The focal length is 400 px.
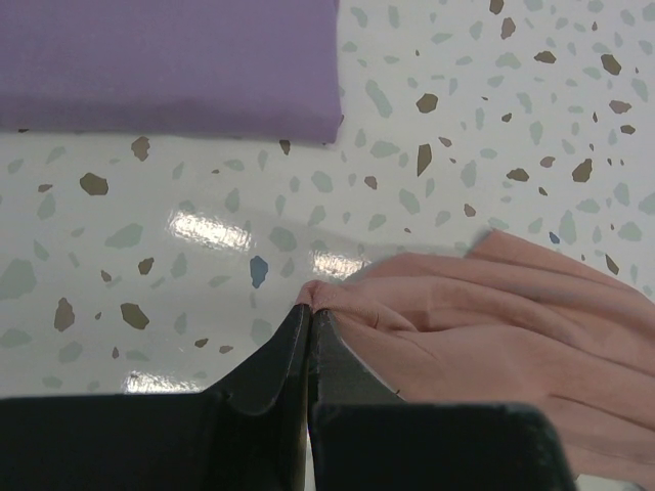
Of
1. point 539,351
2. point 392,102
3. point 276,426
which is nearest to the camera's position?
point 276,426

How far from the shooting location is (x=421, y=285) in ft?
0.882

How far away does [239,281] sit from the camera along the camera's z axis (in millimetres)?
271

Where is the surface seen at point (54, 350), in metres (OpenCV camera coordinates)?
(-0.176, 0.064, 0.249)

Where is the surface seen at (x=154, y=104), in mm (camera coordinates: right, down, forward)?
(-114, -91, 251)

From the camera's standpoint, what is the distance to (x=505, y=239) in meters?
0.292

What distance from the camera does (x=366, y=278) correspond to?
10.79 inches

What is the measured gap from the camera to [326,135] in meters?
0.281

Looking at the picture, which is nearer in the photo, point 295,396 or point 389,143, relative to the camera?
point 295,396

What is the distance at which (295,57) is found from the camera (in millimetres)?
267

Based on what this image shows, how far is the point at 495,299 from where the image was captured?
27.8 cm

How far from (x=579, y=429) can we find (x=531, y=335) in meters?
0.074

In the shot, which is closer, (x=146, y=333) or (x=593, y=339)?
(x=146, y=333)

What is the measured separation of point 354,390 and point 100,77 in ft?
0.864

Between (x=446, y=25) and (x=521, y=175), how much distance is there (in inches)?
5.32

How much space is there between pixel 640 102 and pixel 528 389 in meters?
0.263

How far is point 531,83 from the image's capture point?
1.061ft

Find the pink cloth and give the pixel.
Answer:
(512, 317)
